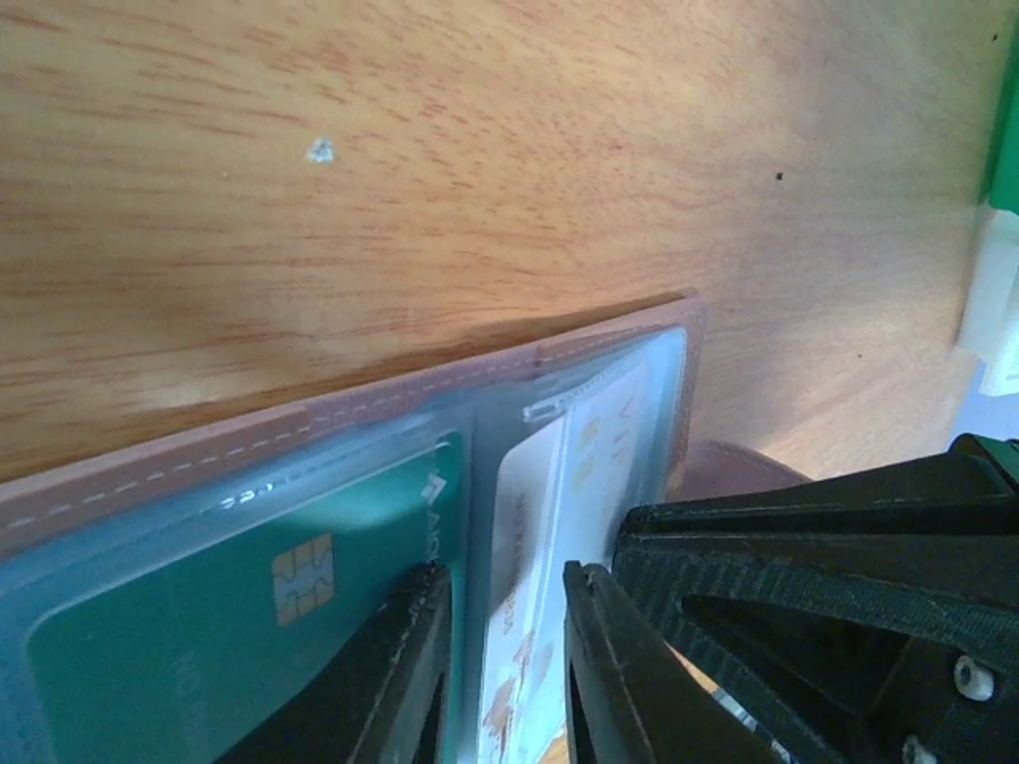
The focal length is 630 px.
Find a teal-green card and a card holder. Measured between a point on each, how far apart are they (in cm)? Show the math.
Teal-green card: pixel (164, 667), depth: about 6.7 cm
Card holder: pixel (188, 572), depth: about 6.6 cm
Gap across the image: about 1.1 cm
Depth gap = 6.7 - 6.6 = 0.1 cm
Distance = sqrt(gap across the image^2 + depth gap^2) = sqrt(1.1^2 + 0.1^2) = 1.1 cm
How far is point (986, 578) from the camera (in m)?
0.103
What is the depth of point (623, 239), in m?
0.120
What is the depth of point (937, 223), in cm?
28.7
